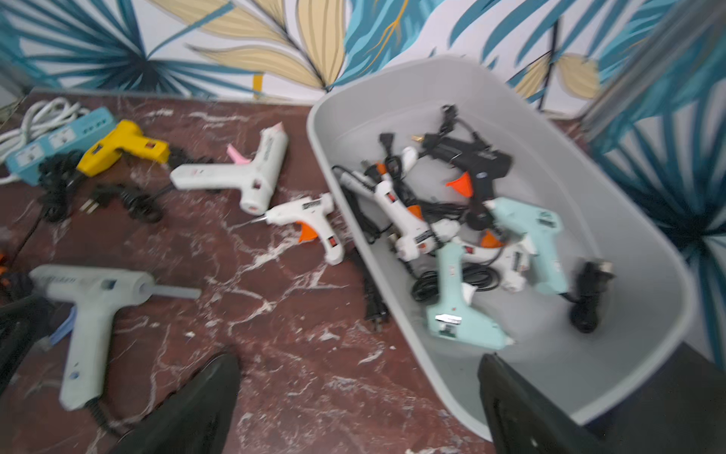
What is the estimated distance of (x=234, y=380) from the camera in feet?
0.311

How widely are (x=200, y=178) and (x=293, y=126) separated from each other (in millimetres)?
191

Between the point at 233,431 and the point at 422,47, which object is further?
the point at 422,47

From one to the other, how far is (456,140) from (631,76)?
325 mm

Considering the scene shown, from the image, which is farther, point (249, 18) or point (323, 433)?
point (249, 18)

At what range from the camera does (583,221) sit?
0.371 meters

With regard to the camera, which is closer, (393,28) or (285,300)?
(285,300)

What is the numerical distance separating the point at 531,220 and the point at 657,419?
0.216 m

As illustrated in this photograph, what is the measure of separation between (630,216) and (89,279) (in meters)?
0.688

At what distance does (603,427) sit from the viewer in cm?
25.0

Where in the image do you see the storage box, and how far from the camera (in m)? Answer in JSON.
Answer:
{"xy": [629, 236], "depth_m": 0.328}

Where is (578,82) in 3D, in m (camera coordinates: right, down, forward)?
(0.420, -0.248, 0.480)

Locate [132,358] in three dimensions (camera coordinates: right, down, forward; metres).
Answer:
(-0.285, 0.159, 0.323)

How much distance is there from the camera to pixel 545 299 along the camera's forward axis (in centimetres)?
35.6

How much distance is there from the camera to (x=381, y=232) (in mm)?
380

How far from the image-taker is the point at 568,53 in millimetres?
440

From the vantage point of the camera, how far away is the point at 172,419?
6.5 cm

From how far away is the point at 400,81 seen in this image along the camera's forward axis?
443 millimetres
